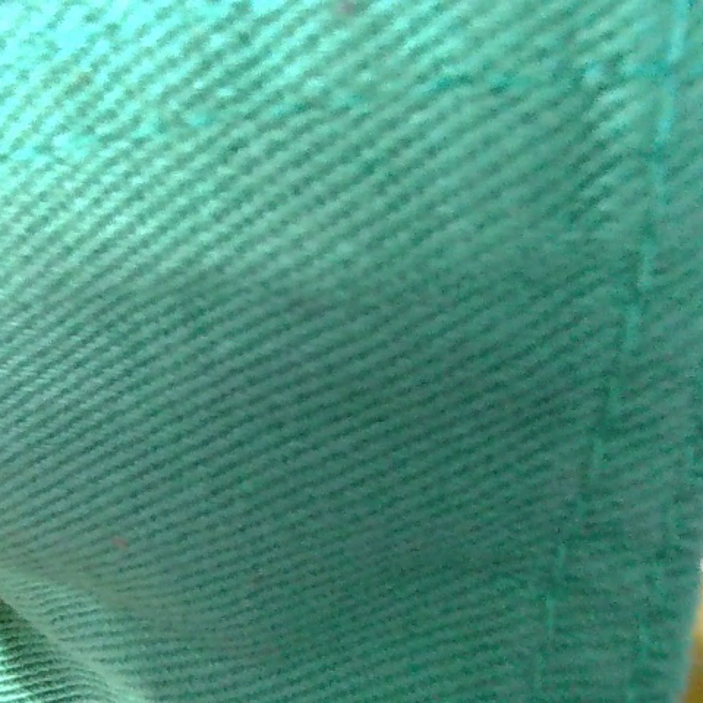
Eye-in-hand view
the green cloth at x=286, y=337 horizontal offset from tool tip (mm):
right: 1
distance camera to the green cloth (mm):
59
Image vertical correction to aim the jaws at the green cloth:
up
